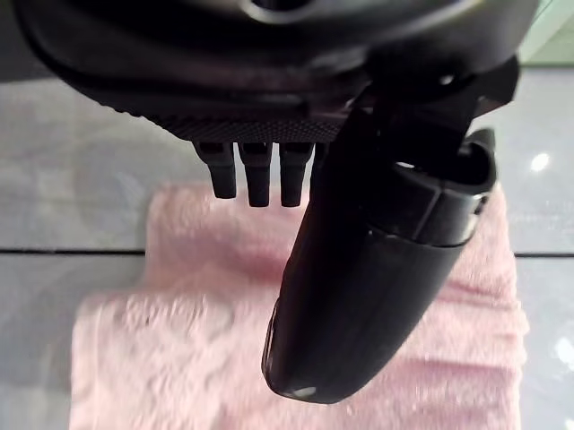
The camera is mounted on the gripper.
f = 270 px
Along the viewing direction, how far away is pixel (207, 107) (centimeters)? ~6.0 centimeters.
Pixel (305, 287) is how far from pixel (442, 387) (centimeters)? ~22.9 centimeters.
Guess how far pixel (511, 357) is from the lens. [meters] ~0.217 meters.
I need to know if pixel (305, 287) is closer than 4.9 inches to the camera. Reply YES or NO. YES.
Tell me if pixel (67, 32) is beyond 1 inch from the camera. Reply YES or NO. YES.
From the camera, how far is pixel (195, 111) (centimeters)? ~6.3 centimeters.
